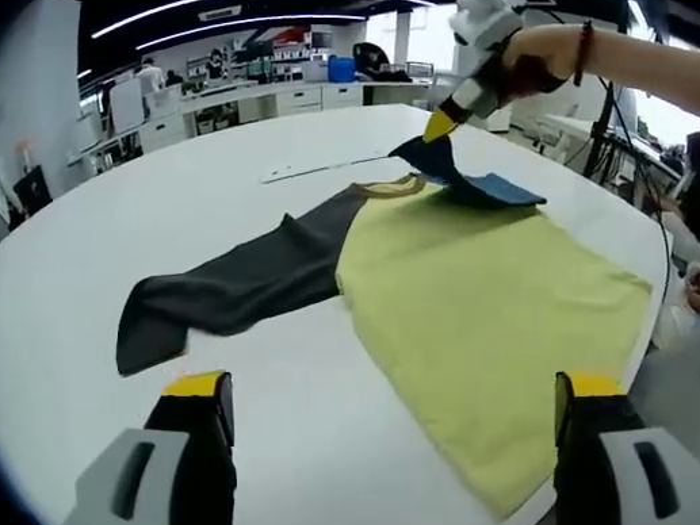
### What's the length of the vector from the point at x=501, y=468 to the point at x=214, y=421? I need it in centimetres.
18.1 centimetres

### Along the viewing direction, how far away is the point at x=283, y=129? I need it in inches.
31.1 inches

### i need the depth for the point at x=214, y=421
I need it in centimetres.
7.2 centimetres

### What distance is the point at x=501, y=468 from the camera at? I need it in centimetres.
13.7 centimetres

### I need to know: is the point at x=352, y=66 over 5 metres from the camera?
no

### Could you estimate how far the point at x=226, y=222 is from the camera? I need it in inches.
15.2 inches

